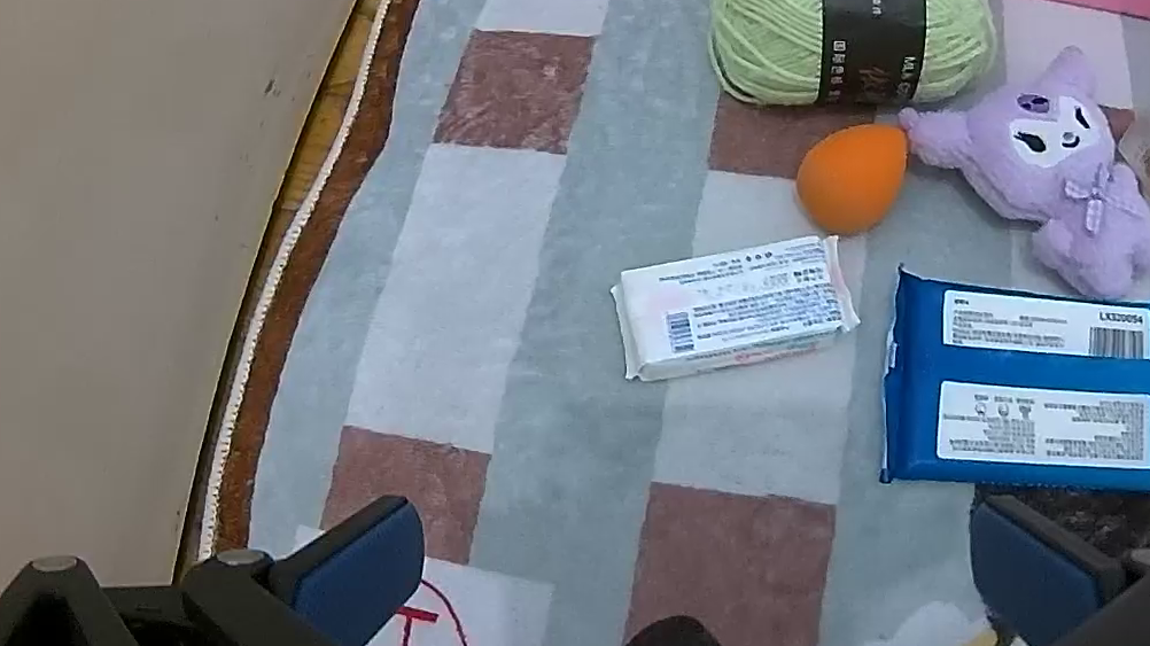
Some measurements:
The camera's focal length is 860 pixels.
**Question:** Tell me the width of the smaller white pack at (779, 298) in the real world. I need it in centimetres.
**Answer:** The smaller white pack at (779, 298) is roughly 4.3 centimetres across.

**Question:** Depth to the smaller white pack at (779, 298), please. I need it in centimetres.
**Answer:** Looking through the camera, the smaller white pack at (779, 298) is about 32.8 centimetres away.

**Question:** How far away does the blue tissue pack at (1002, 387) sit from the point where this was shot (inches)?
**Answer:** The z-distance from the camera to the blue tissue pack at (1002, 387) is 11.8 inches.

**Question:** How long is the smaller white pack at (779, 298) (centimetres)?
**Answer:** Physically, the smaller white pack at (779, 298) is about 8.8 centimetres in length.

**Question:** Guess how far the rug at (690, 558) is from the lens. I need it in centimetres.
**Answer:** The rug at (690, 558) is at a depth of 31.2 centimetres.

